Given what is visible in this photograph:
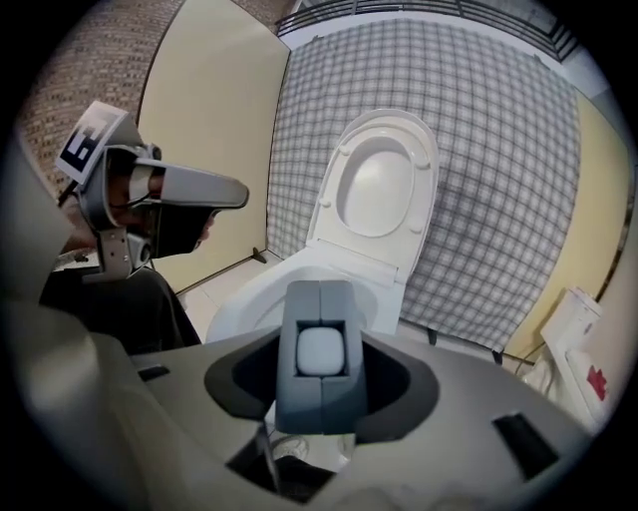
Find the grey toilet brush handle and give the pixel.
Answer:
(321, 310)

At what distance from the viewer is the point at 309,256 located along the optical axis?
1.692 feet

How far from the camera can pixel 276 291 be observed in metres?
0.374

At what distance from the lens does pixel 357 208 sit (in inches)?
20.07

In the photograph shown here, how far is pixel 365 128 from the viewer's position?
15.62 inches

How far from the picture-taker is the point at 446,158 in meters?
0.457

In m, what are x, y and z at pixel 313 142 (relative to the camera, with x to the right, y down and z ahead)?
(-0.044, -0.645, 0.762)

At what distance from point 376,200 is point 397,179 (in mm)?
98

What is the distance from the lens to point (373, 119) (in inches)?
15.47

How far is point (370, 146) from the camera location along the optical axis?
16.67 inches

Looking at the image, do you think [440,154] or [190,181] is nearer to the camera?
[190,181]

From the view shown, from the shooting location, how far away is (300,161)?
85.4 centimetres

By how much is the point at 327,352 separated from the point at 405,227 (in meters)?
0.438

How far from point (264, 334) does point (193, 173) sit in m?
0.126

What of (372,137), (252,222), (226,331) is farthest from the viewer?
(252,222)

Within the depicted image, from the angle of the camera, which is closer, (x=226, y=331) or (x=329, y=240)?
(x=226, y=331)

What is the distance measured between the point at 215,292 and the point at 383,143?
1.103 meters

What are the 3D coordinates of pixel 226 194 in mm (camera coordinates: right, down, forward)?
(-81, -50, 112)
